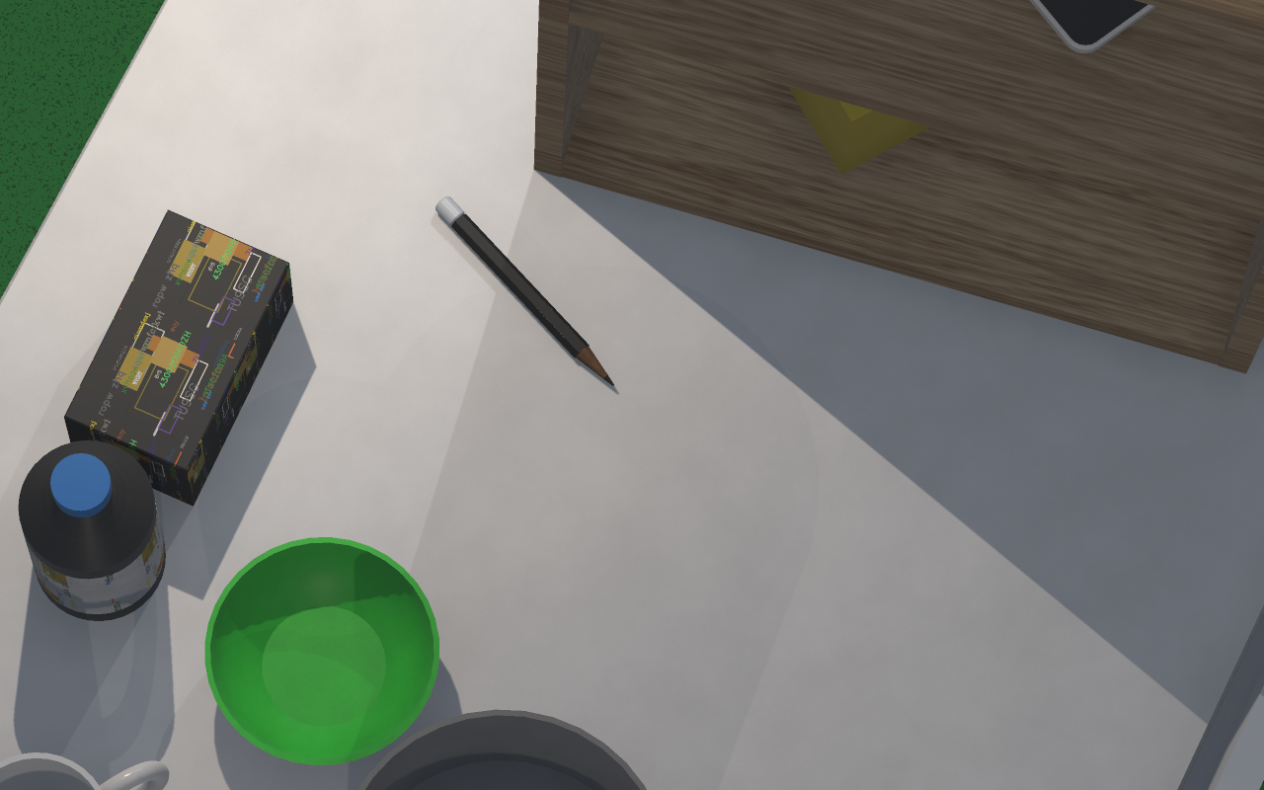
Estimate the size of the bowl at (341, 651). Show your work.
Real size ≈ 12.1 cm
Opposite edges: (204, 651), (438, 651)
Size in pixels = 438 - 204 = 234 px
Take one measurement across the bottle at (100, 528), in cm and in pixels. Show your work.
Real size ≈ 6.7 cm
Opposite edges: (28, 549), (157, 512)
Size in pixels = √((157 - 28)² + (549 - 512)²) = 134 px
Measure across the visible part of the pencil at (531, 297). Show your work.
Real size ≈ 13.8 cm
Opposite edges: (440, 200), (614, 385)
Size in pixels = √((614 - 440)² + (385 - 200)²) = 254 px
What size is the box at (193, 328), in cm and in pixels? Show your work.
Real size ≈ 12.8 cm
Opposite edges: (131, 456), (237, 240)
Size in pixels = √((237 - 131)² + (456 - 240)²) = 241 px
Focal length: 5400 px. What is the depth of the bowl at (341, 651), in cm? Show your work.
Distance = focal length × real size / size in pixels = 5400 × 12.1 / 234 = 279.2 cm
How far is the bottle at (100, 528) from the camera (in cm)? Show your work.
Distance = focal length × real size / size in pixels = 5400 × 6.7 / 134 = 270.0 cm
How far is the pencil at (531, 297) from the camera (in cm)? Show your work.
Distance = focal length × real size / size in pixels = 5400 × 13.8 / 254 = 293.4 cm
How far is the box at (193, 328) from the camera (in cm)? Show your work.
Distance = focal length × real size / size in pixels = 5400 × 12.8 / 241 = 286.8 cm
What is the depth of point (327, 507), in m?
2.86
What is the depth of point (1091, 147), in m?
2.67
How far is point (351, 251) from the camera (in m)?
2.90
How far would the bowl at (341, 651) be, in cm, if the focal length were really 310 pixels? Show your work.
Distance = focal length × real size / size in pixels = 310 × 12.1 / 234 = 16.0 cm
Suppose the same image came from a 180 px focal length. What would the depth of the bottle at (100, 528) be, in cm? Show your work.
Distance = focal length × real size / size in pixels = 180 × 6.7 / 134 = 9.0 cm
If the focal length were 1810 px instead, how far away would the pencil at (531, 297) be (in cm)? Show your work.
Distance = focal length × real size / size in pixels = 1810 × 13.8 / 254 = 98.3 cm
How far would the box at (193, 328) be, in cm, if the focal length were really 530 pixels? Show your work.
Distance = focal length × real size / size in pixels = 530 × 12.8 / 241 = 28.1 cm
